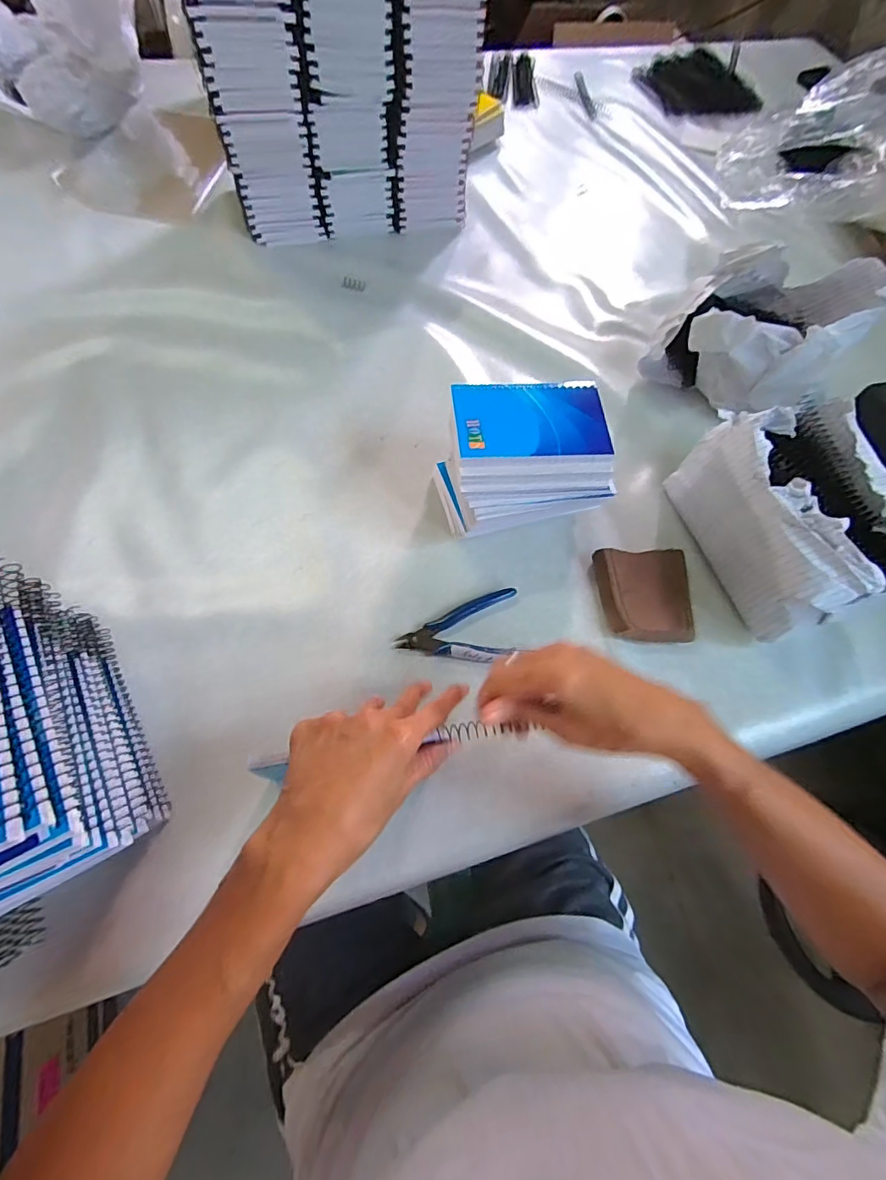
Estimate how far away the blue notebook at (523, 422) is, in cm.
42.0
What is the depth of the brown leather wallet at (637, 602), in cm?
46.1
